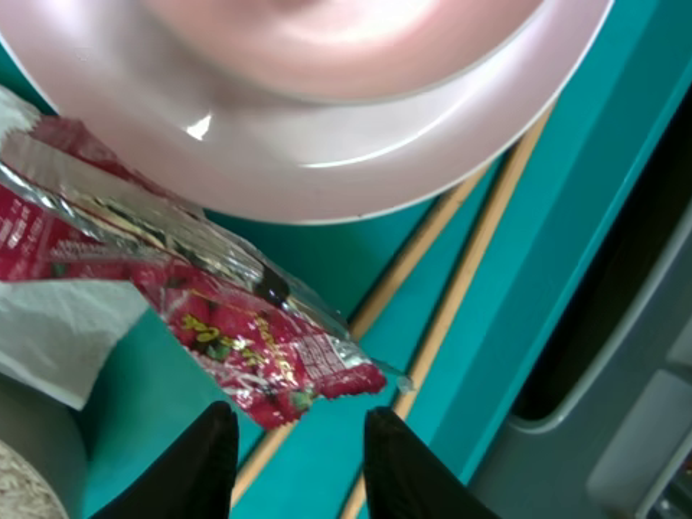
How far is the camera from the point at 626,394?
0.16m

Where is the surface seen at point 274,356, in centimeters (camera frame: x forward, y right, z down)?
(16.8, -2.6, 3.5)

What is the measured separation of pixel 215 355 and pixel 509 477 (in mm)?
129

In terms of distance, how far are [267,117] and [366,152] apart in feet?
0.12

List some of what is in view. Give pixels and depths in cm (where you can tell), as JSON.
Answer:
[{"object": "small red printed snack wrapper", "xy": [172, 296], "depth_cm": 14.2}, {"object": "round pale pink plate", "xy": [316, 101]}, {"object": "teal serving tray", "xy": [565, 216], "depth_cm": 18.7}]

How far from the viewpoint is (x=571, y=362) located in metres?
0.19

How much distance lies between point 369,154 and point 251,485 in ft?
0.49

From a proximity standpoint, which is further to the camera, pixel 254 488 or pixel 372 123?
pixel 254 488

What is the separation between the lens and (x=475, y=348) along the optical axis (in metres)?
0.20

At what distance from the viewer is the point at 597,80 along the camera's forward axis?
6.97 inches

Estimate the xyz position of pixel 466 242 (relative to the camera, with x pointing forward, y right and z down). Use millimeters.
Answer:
(186, 46, -6)

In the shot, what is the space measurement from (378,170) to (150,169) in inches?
2.90

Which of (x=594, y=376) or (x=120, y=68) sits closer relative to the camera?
(x=120, y=68)

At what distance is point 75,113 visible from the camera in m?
0.13

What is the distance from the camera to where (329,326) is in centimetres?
14.9

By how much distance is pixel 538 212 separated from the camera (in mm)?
189

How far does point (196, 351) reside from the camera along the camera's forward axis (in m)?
0.16
